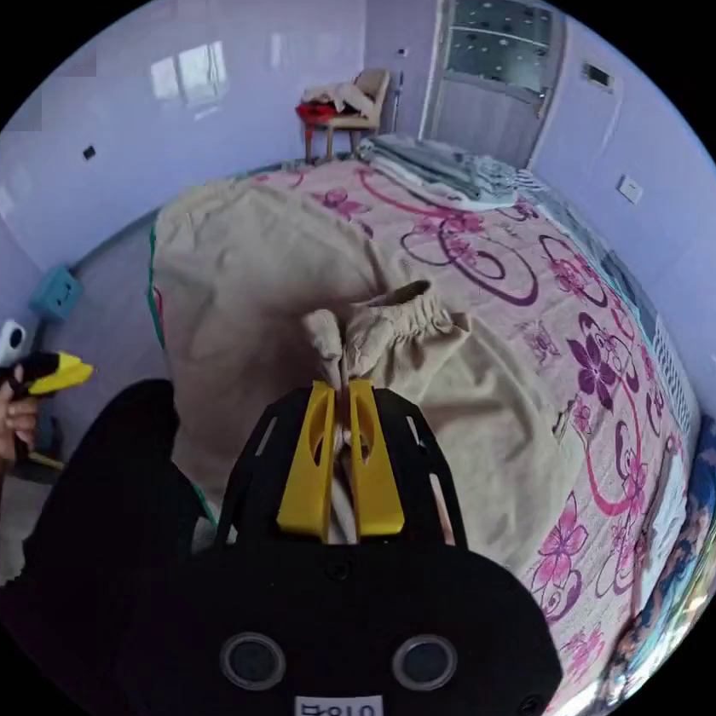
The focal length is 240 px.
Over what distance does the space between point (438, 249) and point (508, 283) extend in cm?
13.9

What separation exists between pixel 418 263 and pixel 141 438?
46.5 centimetres

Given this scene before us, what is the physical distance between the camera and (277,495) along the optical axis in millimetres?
61

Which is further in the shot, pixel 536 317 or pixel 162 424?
pixel 536 317

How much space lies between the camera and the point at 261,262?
28.3 cm

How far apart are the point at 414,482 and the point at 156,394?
0.35m

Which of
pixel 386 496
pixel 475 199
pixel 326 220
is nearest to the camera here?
pixel 386 496

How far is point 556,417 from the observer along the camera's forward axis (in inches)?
10.31

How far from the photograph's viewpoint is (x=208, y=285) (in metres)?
0.27

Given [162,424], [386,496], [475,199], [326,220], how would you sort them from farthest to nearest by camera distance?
[475,199] > [326,220] > [162,424] > [386,496]

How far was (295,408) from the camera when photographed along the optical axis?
0.10m

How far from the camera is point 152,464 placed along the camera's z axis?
0.20 metres

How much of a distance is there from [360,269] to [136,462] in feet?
1.19

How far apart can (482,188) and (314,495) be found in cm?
58.9

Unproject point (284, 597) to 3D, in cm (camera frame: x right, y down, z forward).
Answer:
(-1.5, 4.9, 3.2)

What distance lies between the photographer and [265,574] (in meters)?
0.04

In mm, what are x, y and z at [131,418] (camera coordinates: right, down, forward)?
(-294, 70, 219)

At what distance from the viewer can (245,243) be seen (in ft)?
0.97

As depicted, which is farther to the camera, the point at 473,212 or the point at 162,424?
the point at 473,212

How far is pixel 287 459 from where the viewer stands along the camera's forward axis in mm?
73

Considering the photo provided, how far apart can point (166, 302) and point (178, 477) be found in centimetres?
24.5

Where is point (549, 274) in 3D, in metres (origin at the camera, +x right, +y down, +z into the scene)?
(0.407, -0.187, 0.407)

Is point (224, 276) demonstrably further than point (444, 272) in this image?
No
